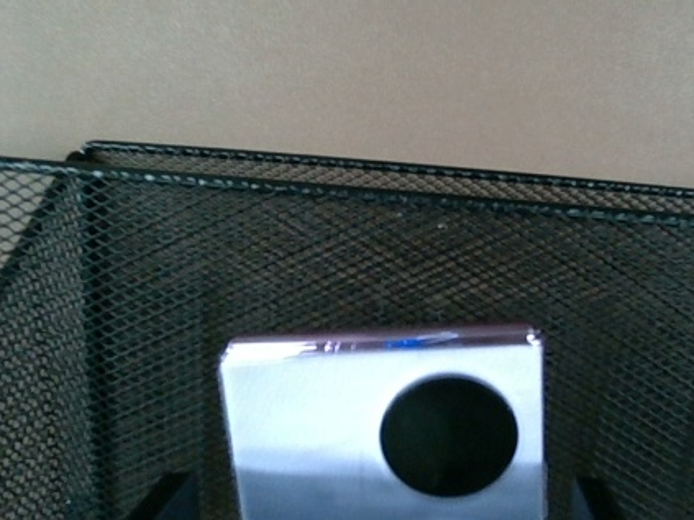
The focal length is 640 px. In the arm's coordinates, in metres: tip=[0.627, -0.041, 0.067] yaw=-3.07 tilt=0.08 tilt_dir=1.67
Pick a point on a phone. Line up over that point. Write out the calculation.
Phone: pixel (389, 499)
Spot straight below the gripper: (390, 492)
Offset right in the image ≈ 0.001 m
Offset up in the image ≈ 0.014 m
Image right, in the arm's axes = (cos(yaw), sin(yaw)) = (cos(-3.07), sin(-3.07)) = (-0.997, -0.072)
Image up, in the arm's axes = (-sin(yaw), cos(yaw)) = (0.072, -0.997)
Move = offset right × image right + offset up × image up = 0.001 × (-0.997, -0.072) + 0.014 × (0.072, -0.997) = (0.000, -0.014) m
Target = tip + move = (0.627, -0.041) + (0.000, -0.014) = (0.627, -0.055) m
Distance to move = √(0.000² + (-0.014)²) = 0.014 m
Lined up already (within 0.02 m)? 0.014 < 0.02, so yes
